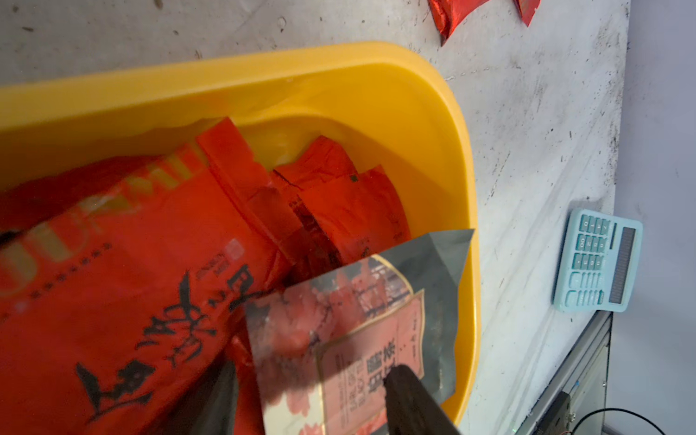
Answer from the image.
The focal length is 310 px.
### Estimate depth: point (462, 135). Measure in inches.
Approximately 4.7 in.

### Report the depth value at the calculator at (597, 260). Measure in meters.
I'd say 0.440 m.

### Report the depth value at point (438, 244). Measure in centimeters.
Point (438, 244) sits about 12.5 cm away.

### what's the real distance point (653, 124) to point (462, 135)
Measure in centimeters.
Roughly 55.0 cm in a straight line.

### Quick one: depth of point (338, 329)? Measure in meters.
Roughly 0.100 m.

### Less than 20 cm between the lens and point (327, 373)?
Yes

